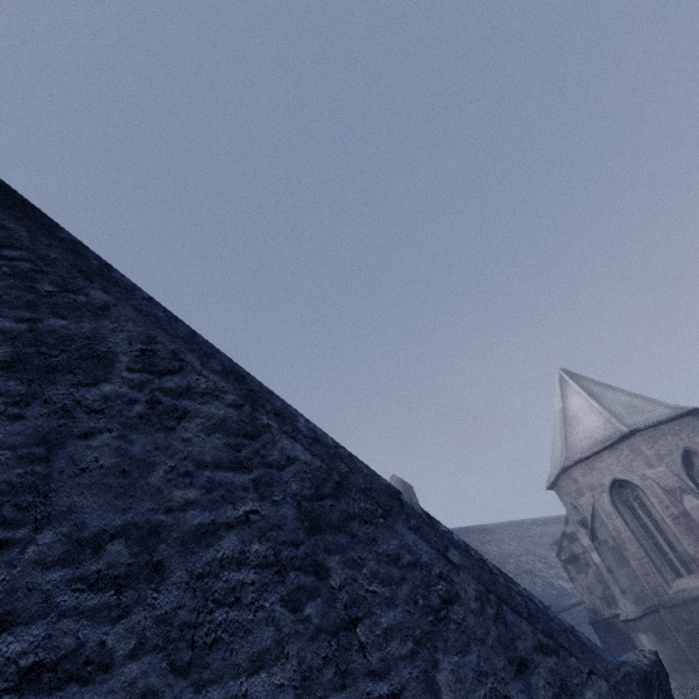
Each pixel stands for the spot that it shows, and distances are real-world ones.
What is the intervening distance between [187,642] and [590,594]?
20.6m

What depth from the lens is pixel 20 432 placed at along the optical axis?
65.7 inches

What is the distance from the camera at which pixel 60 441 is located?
1.73 meters

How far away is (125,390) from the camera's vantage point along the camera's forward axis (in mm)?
2044

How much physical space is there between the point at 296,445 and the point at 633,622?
1717cm

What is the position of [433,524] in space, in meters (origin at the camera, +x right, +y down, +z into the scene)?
(0.54, 1.15, 2.67)

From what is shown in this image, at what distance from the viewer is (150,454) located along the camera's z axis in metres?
1.90

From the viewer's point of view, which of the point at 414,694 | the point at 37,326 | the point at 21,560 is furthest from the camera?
the point at 37,326

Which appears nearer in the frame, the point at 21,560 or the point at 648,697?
the point at 21,560

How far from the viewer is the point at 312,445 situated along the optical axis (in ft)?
8.10

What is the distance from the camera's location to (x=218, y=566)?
5.72 ft

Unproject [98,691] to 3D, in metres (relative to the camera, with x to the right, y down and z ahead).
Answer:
(-0.82, 1.12, 1.30)

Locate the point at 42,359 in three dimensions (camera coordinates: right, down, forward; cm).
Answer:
(-143, 5, 192)

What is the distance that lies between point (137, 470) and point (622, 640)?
2098 cm

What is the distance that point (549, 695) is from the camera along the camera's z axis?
2.23 meters

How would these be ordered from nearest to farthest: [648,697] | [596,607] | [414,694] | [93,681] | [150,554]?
[93,681] → [150,554] → [414,694] → [648,697] → [596,607]

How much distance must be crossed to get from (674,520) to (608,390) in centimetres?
591

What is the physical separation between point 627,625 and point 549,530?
22.7 meters

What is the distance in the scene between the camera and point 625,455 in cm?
1578

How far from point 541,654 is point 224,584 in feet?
6.39

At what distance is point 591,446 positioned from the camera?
1666cm

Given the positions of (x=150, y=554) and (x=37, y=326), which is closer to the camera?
(x=150, y=554)

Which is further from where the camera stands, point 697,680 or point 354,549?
point 697,680
